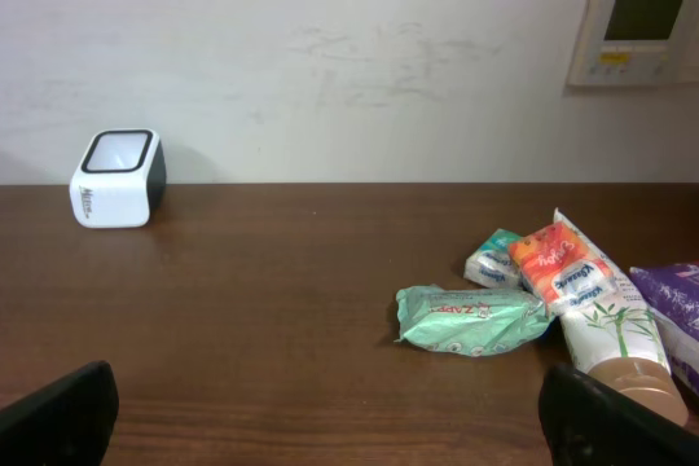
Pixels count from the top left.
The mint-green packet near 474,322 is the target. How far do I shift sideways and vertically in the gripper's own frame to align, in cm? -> Right by 11.3cm, down by 12.2cm
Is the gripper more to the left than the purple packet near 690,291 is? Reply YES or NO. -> YES
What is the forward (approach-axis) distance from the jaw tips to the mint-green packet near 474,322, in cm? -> 18.7cm
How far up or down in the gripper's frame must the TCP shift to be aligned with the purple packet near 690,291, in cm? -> Down by 9.6cm
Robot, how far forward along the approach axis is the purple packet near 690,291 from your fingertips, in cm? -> 19.0cm
